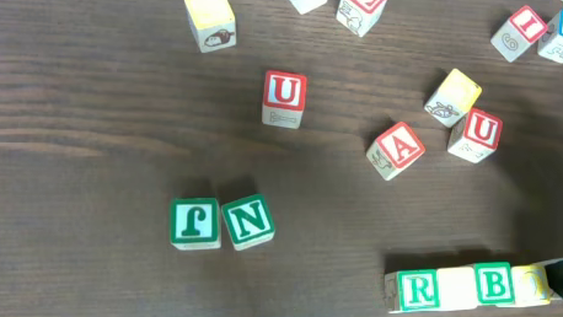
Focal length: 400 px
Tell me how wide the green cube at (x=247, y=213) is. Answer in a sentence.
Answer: That'd be about 1.1in.
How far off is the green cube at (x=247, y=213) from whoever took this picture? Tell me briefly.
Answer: Somewhere near 10.6in.
